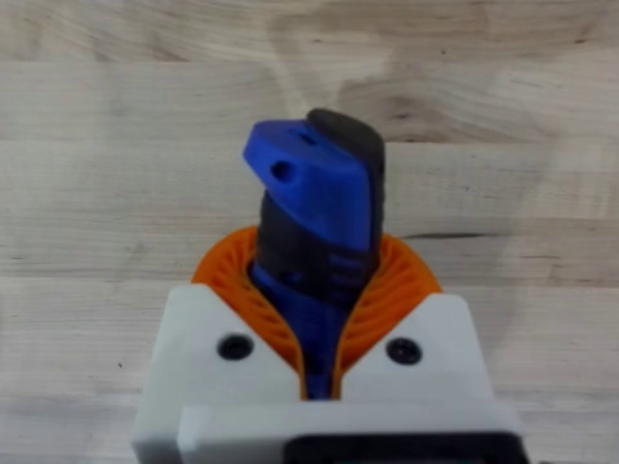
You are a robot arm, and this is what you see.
The surface at <604, 253> is at a depth of 32.4 cm.
The image puts the surface at <450, 94> at a depth of 29.6 cm.
The camera sees the surface at <197, 195> at a depth of 31.2 cm.
The range from the camera to the surface at <240, 114> is 29.8 cm.
The distance of the surface at <197, 195> from the surface at <27, 184> is about 11.3 cm.
From the lens, the surface at <573, 290> is about 33.2 cm away.
The surface at <27, 184> lies at roughly 31.0 cm from the camera.
The surface at <433, 103> appears at a camera distance of 29.7 cm.
